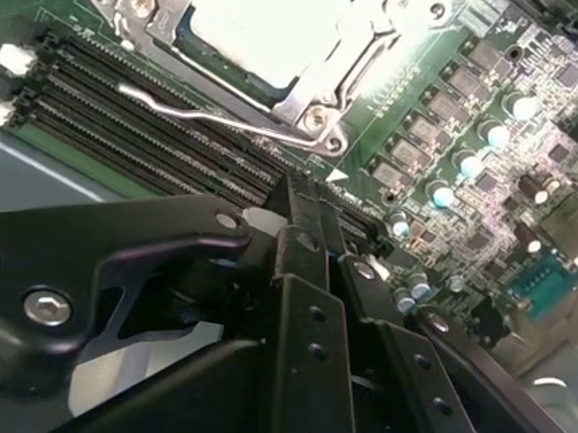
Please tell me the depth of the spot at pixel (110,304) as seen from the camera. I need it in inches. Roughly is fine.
4 inches.
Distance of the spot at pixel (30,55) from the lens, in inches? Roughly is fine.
6 inches.
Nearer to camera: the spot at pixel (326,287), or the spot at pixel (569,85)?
The spot at pixel (326,287).
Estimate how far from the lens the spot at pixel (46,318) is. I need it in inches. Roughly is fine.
3 inches.
